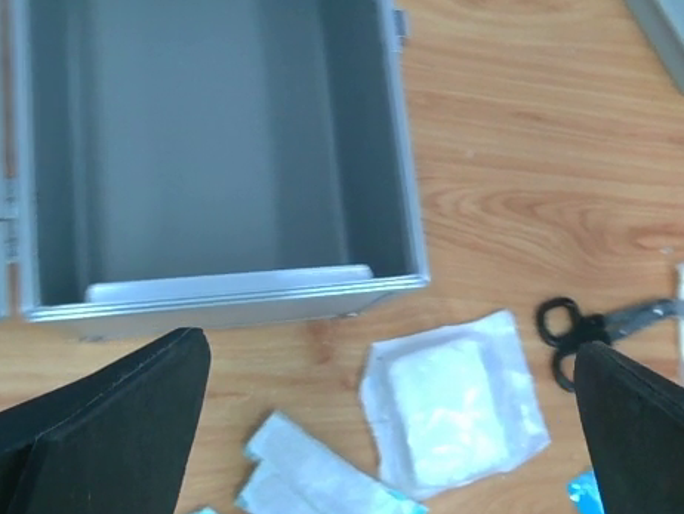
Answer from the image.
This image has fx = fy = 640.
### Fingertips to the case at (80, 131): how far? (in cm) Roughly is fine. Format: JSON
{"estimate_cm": 28}

